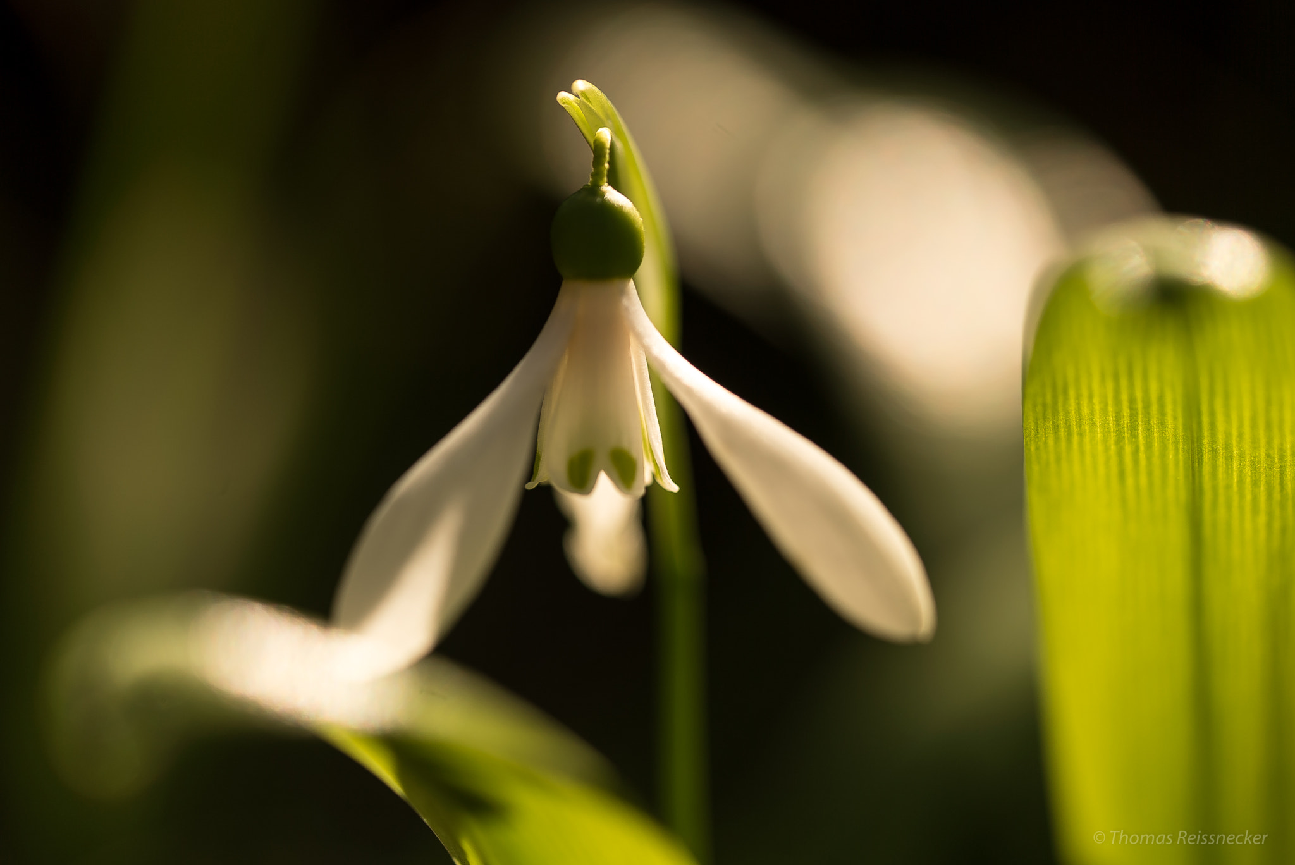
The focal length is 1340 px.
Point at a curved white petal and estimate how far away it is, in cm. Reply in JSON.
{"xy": [447, 515], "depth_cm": 7.4}
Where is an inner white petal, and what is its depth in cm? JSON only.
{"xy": [595, 399], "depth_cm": 7.7}
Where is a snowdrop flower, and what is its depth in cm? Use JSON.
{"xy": [613, 465], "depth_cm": 7.8}
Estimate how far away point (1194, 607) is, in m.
0.076
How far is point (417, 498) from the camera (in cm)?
7.4
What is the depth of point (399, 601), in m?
0.073
